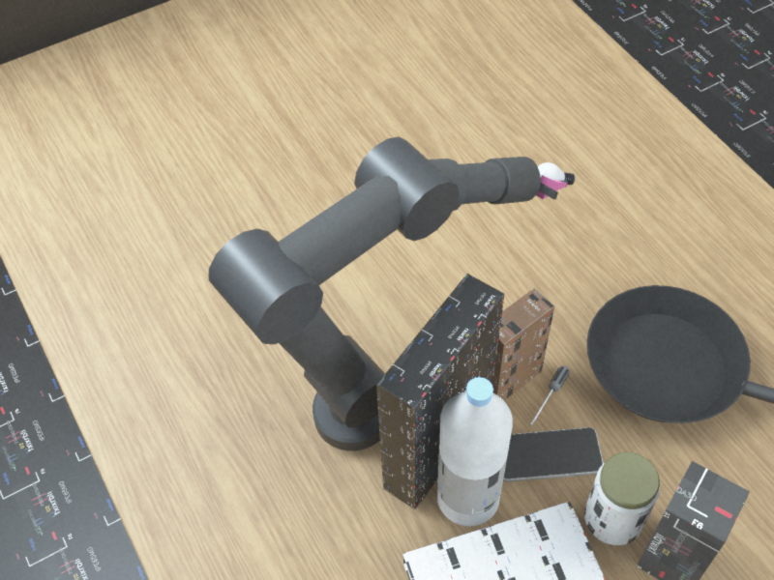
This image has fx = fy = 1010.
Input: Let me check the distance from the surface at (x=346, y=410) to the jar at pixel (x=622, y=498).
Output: About 0.38 m
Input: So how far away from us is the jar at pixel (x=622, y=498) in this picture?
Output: About 1.28 m
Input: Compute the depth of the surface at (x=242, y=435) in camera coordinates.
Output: About 1.49 m
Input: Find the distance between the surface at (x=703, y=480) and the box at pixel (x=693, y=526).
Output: About 0.06 m
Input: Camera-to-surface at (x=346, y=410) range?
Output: About 1.37 m
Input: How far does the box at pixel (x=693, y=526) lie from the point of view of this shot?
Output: About 1.20 m
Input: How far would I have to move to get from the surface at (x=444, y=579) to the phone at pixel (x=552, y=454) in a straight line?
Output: About 0.25 m
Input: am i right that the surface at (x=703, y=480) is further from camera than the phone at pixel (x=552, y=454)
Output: No
